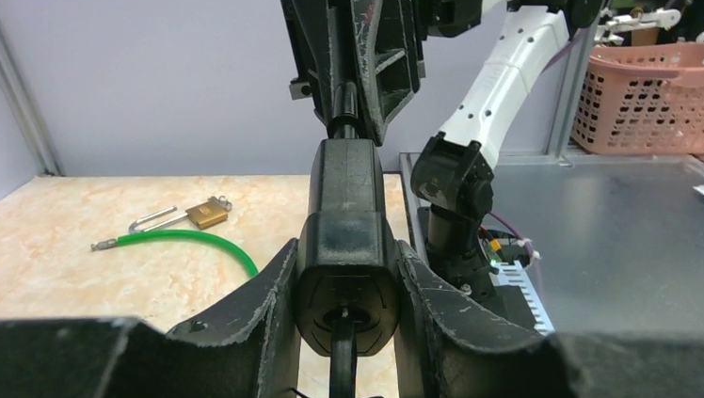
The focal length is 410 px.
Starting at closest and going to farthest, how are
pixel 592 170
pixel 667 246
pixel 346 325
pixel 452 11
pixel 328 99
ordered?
pixel 346 325 < pixel 328 99 < pixel 452 11 < pixel 667 246 < pixel 592 170

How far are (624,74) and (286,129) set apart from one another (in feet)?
1.964

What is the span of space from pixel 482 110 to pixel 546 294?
8.77 inches

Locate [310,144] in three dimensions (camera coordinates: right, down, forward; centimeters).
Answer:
(-8.1, -10.5, 78.6)

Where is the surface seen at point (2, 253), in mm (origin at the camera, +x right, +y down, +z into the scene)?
(-497, 78, 567)

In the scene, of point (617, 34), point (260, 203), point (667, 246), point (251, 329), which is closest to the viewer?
point (251, 329)

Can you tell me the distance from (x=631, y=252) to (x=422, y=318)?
55.9 cm

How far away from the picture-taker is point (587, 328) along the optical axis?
1.381 ft

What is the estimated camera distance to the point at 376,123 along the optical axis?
163 millimetres

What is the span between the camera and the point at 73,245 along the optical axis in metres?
0.581

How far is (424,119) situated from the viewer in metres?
0.757

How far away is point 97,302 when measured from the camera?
47.7 cm

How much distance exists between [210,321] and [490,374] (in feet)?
0.169

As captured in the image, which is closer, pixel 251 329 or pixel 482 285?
pixel 251 329

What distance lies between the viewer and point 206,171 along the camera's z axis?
2.722 feet

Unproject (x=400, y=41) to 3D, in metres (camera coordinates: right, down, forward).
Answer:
(0.025, -0.082, 0.211)

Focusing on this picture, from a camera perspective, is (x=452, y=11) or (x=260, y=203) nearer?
(x=452, y=11)

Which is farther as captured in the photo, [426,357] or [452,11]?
[452,11]

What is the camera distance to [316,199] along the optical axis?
0.115m

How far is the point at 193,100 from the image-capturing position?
75.4 cm

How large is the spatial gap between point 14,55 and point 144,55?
247mm

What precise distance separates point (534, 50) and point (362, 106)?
0.370 m

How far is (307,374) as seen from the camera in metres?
0.388
